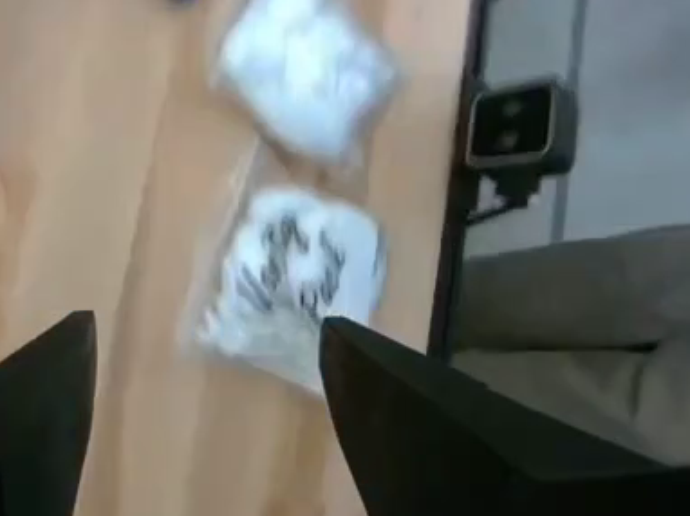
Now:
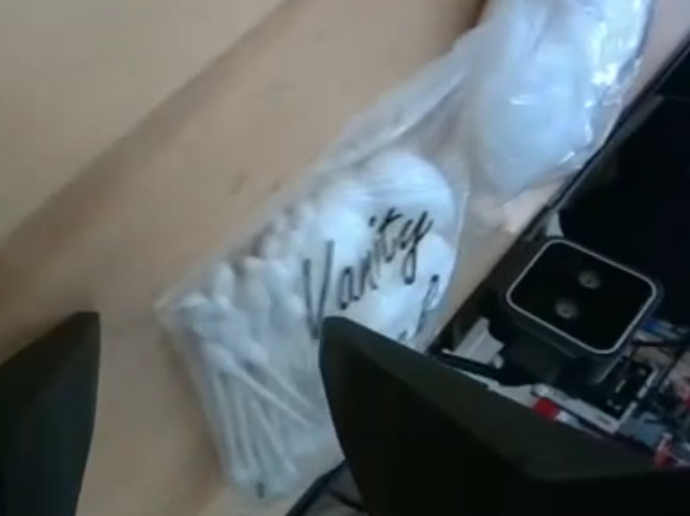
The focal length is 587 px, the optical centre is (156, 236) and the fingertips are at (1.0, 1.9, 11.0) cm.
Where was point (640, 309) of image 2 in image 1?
[551, 105]
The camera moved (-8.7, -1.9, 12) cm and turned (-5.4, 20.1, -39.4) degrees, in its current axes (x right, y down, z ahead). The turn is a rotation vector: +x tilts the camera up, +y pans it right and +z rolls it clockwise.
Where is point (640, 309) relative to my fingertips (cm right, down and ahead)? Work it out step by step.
Match in image 1: (551, 105)
Lens distortion: small
With the camera's turn undone = (551, 105) rotated by (5.4, -20.1, 39.4) degrees = (325, 254)
Disparity in x = 325 - 640 = -315 px
Pixels from centre = 325 - 156 = 169 px
Depth = (focal length × move right - pixels from centre × move ahead) / disparity = (587 × (-8.7) - 169 × 12) / (-315) = (-5106.9 - 2028) / (-315) = -7134.9 / (-315) = 22.7 cm
Right of the camera ≈ 19.0 cm
Down from the camera ≈ 2.9 cm
Offset = (right, down, depth) - fingertips = (19.0, 2.9, 22.7) - (1.0, 1.9, 11.0) = (18.0, 1.0, 11.7) cm
Between the fingers? no
